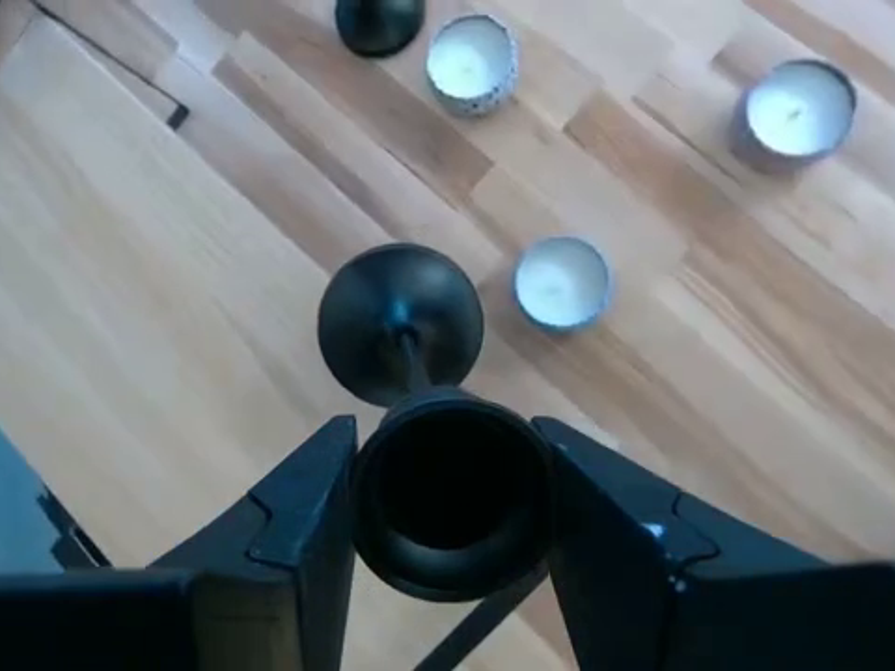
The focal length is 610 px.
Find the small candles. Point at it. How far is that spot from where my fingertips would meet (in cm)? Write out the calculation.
Where the fingertips would meet: at (454, 437), depth ≈ 10.9 cm
Small candles: at (562, 280), depth ≈ 39.2 cm
Ahead = object depth - fingertip depth = 39.2 - 10.9 = 28.3 cm
Right of the fingertips ≈ 9.7 cm
Down from the fingertips ≈ -5.4 cm
Total distance = √(ahead² + right² + down²) = √(28.3² + 9.7² + (-5.4)²) = 30.4 cm
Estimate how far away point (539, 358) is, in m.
0.422
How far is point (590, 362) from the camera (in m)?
0.413
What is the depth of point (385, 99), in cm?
45.4
